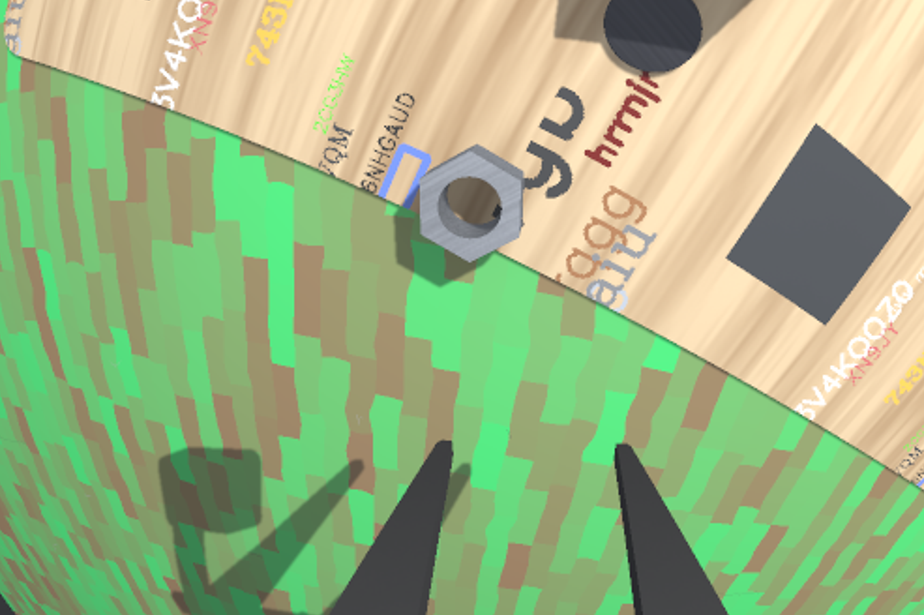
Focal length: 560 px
end effector tip to point (289, 435) distance = 0.120 metres.
Euclidean distance to the coin at pixel (653, 25) from fingertips = 0.108 metres.
the nut at pixel (463, 231) left-right offset from the gripper axis = 0.019 metres left.
lateral correction for point (448, 203) = 0.024 metres left.
distance, fingertips to point (544, 362) = 0.059 metres.
